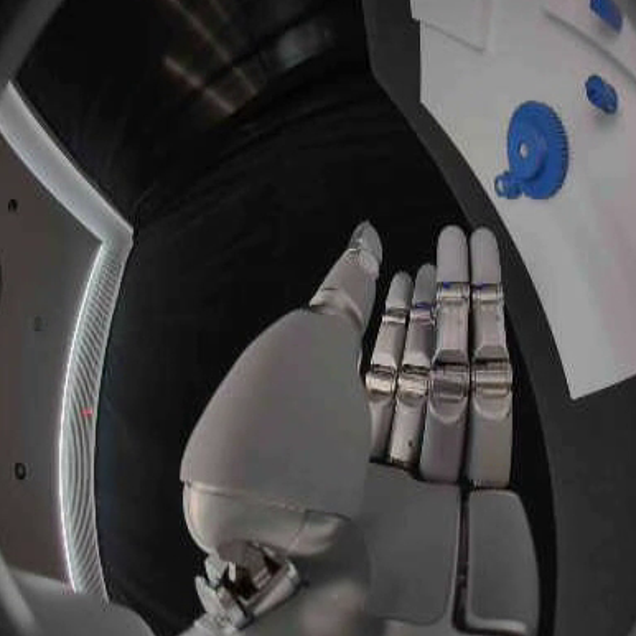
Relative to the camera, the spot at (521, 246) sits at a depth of 15.0 cm.
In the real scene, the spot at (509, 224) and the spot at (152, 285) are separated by 145.5 cm, point to point.
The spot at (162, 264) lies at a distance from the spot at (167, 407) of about 63.6 cm.
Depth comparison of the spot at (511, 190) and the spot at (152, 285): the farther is the spot at (152, 285).
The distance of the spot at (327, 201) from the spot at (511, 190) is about 70.6 cm.
